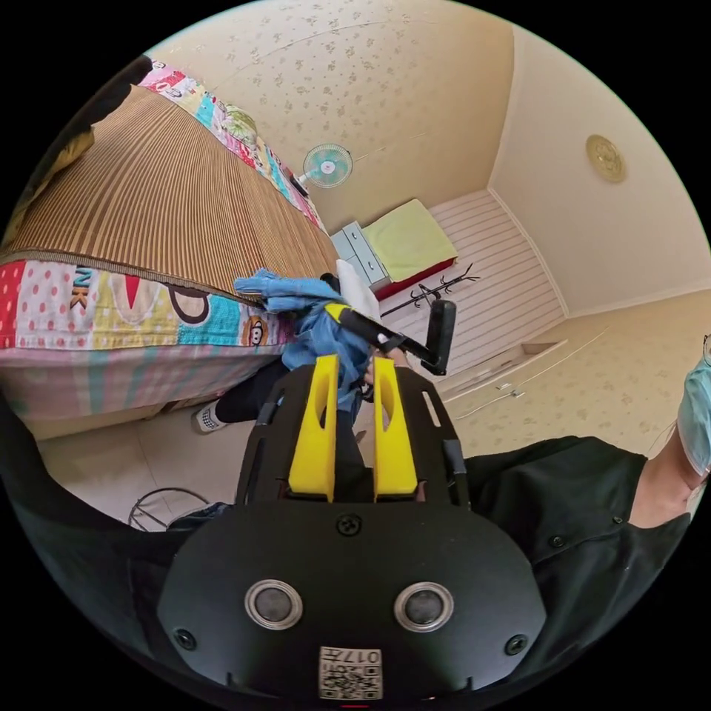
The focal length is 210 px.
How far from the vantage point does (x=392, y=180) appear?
271.5cm

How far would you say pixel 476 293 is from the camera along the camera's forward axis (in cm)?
363.2

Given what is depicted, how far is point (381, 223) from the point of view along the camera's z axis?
3.540m

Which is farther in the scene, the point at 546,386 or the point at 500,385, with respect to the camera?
the point at 500,385

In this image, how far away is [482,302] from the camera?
11.886ft

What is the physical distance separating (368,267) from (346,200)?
126.8cm

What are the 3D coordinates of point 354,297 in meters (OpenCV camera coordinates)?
(-0.032, -0.395, 1.217)

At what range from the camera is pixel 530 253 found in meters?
3.200

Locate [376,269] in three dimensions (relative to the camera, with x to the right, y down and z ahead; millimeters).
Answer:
(301, -1653, 3491)

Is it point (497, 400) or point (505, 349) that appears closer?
point (497, 400)

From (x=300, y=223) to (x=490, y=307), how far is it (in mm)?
3783

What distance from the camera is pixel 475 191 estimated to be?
10.924ft

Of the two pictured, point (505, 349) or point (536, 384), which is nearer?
point (536, 384)

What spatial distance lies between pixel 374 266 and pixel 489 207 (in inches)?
124.20

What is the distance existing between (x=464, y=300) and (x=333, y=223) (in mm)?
2904

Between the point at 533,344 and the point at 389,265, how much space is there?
300.7 centimetres

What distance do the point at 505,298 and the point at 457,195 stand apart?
99.19 inches

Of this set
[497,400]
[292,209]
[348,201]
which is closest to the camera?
[292,209]

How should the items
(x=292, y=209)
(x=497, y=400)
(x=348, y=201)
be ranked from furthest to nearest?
(x=348, y=201), (x=497, y=400), (x=292, y=209)

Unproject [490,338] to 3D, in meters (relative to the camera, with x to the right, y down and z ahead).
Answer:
(2.613, -0.484, 3.669)

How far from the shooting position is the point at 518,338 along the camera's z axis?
347.6 cm

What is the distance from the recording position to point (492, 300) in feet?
11.682

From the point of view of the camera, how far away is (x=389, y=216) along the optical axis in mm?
3478
